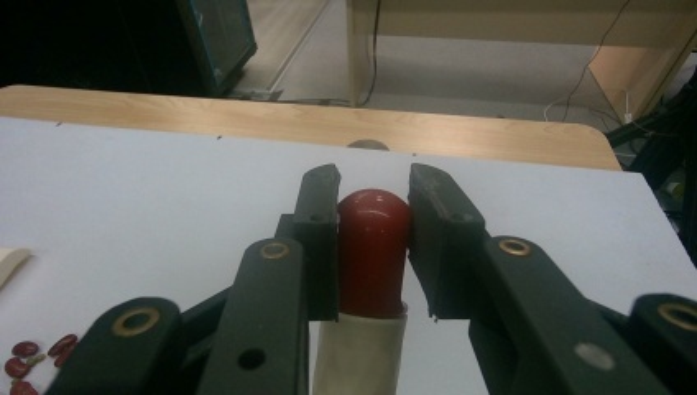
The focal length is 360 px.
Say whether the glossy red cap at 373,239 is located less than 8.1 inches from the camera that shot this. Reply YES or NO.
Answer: YES
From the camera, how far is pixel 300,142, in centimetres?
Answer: Around 39.3 centimetres.
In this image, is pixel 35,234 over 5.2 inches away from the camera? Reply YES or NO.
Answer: YES
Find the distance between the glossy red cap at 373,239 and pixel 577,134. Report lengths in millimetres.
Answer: Best guess: 376 millimetres.
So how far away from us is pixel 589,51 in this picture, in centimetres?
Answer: Estimated at 193.0 centimetres.
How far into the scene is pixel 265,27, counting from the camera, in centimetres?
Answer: Maybe 233.7 centimetres.
